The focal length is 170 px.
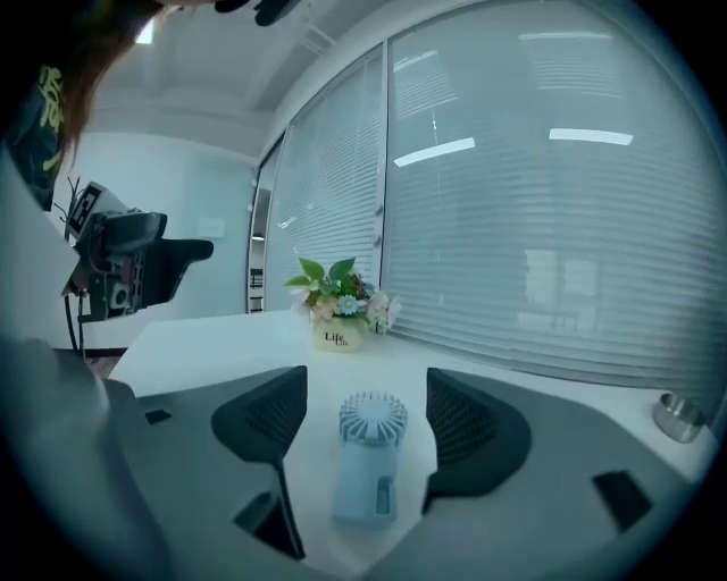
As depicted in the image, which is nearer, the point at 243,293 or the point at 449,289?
the point at 449,289

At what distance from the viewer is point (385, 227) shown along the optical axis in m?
0.487

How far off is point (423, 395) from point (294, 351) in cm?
26.6

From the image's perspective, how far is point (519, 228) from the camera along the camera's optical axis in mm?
273

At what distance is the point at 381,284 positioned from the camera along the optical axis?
1.636ft

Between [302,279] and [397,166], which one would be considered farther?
[397,166]

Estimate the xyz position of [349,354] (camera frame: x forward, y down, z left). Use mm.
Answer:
(351, 147, 33)

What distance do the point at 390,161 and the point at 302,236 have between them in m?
0.546

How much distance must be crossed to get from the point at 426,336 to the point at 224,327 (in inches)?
22.60

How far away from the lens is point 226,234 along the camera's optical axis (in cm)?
157.8

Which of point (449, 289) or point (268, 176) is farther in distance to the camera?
point (268, 176)

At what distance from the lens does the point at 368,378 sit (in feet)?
0.880

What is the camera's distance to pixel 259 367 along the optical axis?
0.860ft

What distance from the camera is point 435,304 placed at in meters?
0.408

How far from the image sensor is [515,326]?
28.6 centimetres

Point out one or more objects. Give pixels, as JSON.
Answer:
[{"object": "fan", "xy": [369, 454]}]

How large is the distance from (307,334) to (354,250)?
310 mm

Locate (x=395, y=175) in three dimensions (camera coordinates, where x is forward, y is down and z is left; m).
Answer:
(0.463, -0.338, -0.096)
